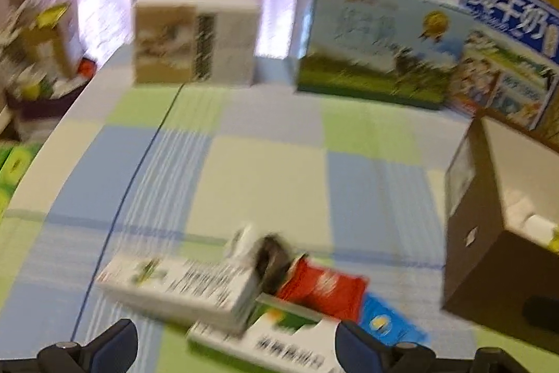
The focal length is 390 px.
[request] Using depth, how far is the white box near (194,33) from the red candy wrapper near (332,294)?
[reply] 412 millimeters
[request] Out of the red candy wrapper near (332,294) and the white box near (194,33), which one is the farther away?
[reply] the white box
[request] How broad is the red candy wrapper near (332,294)?
[reply] 35 millimeters
